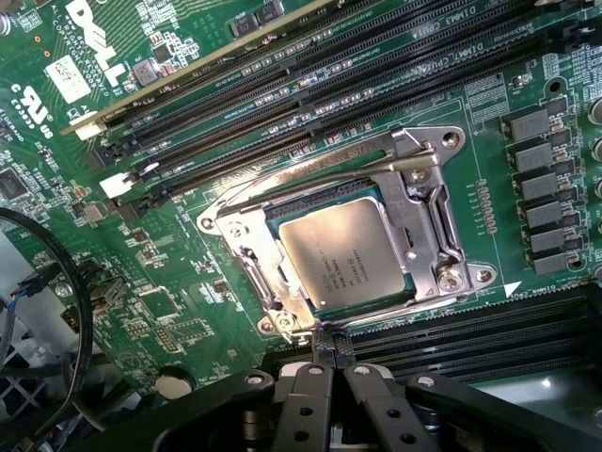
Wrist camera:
**Question:** Estimate how far the green motherboard at pixel (178, 198) lies from the cpu at pixel (342, 253) in the physical scene. Report lengths in metres. Round it. Format: JSON
**Answer:** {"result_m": 0.07}

**Question:** What is the distance between the camera and the green motherboard at pixel (178, 198) in metres? Round it. Format: JSON
**Answer:** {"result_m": 0.14}

**Question:** please estimate depth for point (46, 78)
Report lengths in metres. Round it. Format: JSON
**Answer:** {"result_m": 0.13}

**Question:** How far into the scene is point (302, 185), counting from the camera in metres? Round it. Format: JSON
**Answer:** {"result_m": 0.13}

**Question:** How far off is the cpu at pixel (342, 253) from whoever took this picture in metres? Round it. Format: JSON
**Answer:** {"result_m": 0.14}

**Question:** Point (72, 245) is how far from the camera in metres? Round it. Format: JSON
**Answer:** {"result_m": 0.16}

